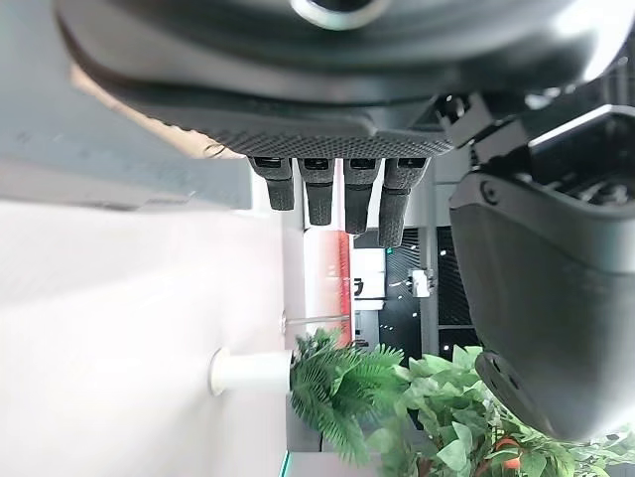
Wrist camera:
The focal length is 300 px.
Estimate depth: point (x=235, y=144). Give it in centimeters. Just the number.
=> 7.7
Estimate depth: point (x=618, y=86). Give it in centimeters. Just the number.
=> 7.3
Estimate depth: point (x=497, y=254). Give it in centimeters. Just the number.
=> 6.3
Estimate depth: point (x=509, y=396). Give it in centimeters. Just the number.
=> 7.8
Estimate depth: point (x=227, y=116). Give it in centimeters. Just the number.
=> 5.7
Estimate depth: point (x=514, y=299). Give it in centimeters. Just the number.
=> 6.5
